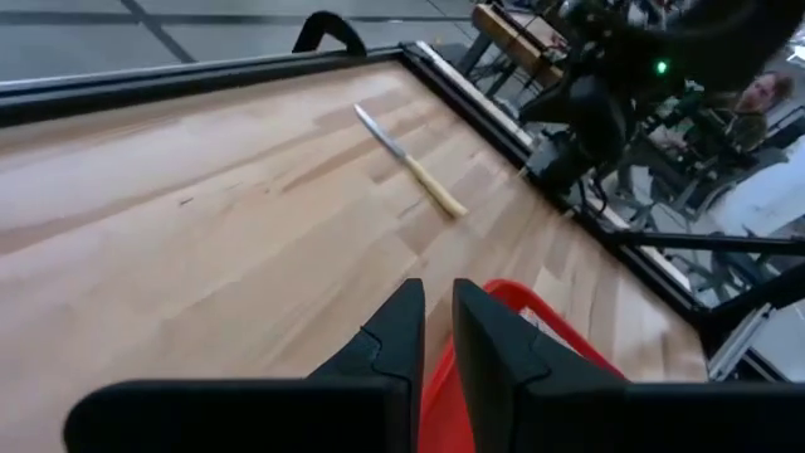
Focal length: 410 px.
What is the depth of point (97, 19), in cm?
169.0
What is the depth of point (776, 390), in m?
0.04
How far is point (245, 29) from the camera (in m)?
2.26
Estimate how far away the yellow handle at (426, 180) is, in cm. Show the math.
True size: about 10.9 cm
Endpoints: (404, 158), (462, 216)
Size in the image = sqrt((462 - 404)^2 + (216 - 158)^2) = 82 px
Distance from the camera = focal length * true size / size in the image = 410 * 10.9 / 82 = 54.5 cm
